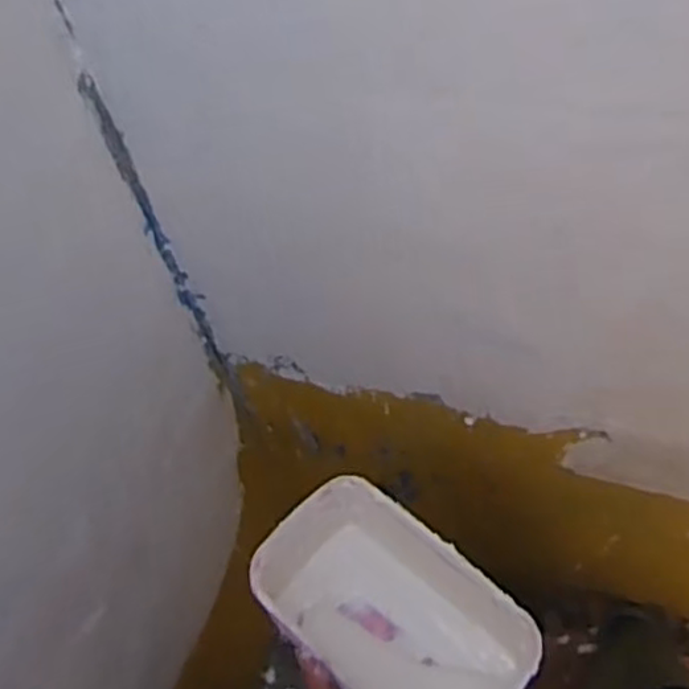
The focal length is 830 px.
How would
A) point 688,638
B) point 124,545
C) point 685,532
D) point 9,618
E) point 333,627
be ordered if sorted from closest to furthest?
point 333,627
point 9,618
point 124,545
point 685,532
point 688,638

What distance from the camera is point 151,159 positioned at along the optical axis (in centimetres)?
70.8

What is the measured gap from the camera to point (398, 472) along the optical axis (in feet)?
4.011

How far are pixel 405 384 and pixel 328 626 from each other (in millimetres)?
380

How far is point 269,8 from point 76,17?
147 mm

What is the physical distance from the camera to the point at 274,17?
538mm

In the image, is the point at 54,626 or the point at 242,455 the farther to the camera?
the point at 242,455

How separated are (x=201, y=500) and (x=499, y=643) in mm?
530

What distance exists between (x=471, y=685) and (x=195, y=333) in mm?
498

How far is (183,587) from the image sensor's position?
1038 millimetres

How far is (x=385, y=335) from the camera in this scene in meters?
0.881

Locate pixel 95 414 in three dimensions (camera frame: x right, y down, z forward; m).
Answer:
(-0.213, 0.060, 0.734)

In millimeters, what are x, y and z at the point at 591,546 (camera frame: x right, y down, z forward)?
(385, 315, 1273)

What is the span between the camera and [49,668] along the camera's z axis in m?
0.751

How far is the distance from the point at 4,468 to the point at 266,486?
0.591m

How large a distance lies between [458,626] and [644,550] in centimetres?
71.3

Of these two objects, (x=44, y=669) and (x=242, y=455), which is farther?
(x=242, y=455)

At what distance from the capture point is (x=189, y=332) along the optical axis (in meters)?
0.912

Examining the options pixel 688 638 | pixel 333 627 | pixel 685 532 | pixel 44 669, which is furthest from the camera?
pixel 688 638

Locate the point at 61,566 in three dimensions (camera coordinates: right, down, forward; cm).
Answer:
(-23.9, 18.8, 73.0)

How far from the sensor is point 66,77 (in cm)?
60.2

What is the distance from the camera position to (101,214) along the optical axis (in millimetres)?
684

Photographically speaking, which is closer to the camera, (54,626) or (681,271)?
(681,271)
